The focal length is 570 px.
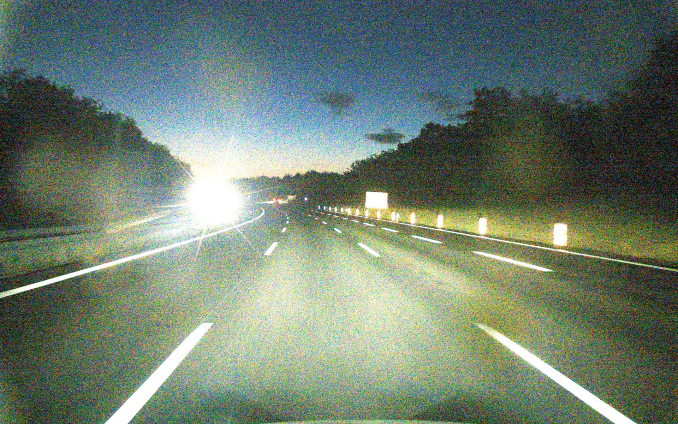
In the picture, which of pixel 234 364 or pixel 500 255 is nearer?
pixel 234 364

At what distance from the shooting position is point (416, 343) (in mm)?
6589

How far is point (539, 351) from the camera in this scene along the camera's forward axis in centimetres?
627

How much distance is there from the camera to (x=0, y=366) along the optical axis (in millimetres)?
5458

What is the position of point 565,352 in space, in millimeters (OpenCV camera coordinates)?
(2419, 1498, 6247)

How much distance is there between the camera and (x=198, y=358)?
591 centimetres

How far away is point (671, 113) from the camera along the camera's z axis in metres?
26.4

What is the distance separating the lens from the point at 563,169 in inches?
1411

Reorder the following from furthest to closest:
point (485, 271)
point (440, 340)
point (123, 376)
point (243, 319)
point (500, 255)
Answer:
1. point (500, 255)
2. point (485, 271)
3. point (243, 319)
4. point (440, 340)
5. point (123, 376)

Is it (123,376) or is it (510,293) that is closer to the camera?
(123,376)

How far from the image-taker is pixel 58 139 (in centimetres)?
6920

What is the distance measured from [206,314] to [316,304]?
1.78 meters

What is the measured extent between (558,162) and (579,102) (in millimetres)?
10478

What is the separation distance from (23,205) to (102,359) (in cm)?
6392

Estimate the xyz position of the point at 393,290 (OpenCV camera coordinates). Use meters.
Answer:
(0.95, 1.49, 10.96)

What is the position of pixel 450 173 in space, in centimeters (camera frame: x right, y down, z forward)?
(1180, -376, 6367)

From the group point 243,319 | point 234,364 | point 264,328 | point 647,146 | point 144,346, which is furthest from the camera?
point 647,146

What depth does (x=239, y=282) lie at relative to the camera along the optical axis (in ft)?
38.6

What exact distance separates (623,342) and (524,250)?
1536 centimetres

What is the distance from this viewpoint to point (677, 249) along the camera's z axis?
69.4 ft

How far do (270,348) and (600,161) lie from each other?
31.0m

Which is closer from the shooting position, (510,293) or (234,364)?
(234,364)

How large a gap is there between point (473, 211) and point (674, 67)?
22.3m
